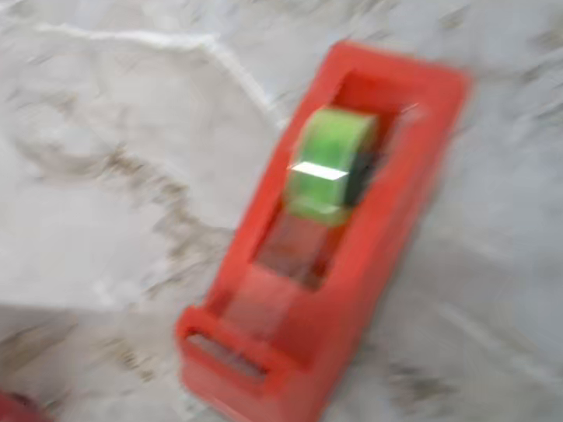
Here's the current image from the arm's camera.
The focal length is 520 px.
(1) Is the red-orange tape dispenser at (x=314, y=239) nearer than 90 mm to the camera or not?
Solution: No
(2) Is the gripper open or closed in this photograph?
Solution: The state of the gripper cannot be determined, as its jaws are not clearly visible.
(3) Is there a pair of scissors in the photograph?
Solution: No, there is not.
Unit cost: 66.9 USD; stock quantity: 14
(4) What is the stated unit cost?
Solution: 66.9 USD
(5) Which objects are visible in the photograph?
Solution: A red tape dispenser, a green tape roll, and part of a dark red object
